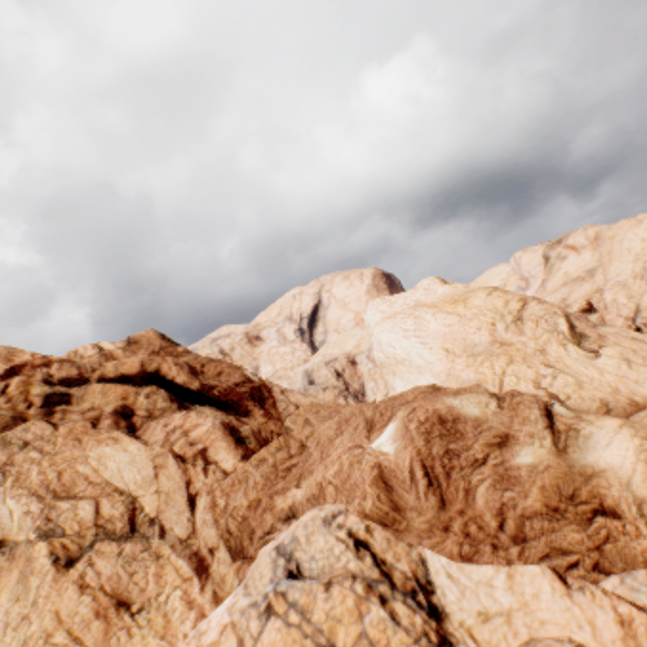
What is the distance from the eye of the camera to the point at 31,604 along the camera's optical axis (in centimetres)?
2793

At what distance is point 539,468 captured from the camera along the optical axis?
27.6m

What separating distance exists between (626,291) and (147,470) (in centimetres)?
5883

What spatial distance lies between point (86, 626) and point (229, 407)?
67.9 feet

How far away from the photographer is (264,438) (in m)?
45.9

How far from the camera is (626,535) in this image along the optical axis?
26.5m

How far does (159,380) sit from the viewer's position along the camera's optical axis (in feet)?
146

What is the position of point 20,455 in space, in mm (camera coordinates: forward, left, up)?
(33097, 16160, -7088)

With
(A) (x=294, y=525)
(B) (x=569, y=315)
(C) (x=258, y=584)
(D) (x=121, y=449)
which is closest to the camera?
(C) (x=258, y=584)

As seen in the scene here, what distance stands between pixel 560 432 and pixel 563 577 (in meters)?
6.34

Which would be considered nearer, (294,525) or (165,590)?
(294,525)

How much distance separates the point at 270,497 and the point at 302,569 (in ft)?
19.9

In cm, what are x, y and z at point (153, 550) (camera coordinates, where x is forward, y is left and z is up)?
(3125, 854, -1153)

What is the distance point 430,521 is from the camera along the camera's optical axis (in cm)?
2693

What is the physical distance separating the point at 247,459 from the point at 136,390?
9.29 m

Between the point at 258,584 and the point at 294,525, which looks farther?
the point at 294,525

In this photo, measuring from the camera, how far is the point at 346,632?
23.6 metres

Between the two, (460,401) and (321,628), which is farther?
(460,401)

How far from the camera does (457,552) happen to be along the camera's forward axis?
2669 cm

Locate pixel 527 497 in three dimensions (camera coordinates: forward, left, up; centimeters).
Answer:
(2693, -907, -773)

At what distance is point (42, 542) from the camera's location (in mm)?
29936

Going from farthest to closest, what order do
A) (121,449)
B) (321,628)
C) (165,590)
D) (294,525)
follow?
1. (121,449)
2. (165,590)
3. (294,525)
4. (321,628)

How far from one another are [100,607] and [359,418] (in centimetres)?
1496
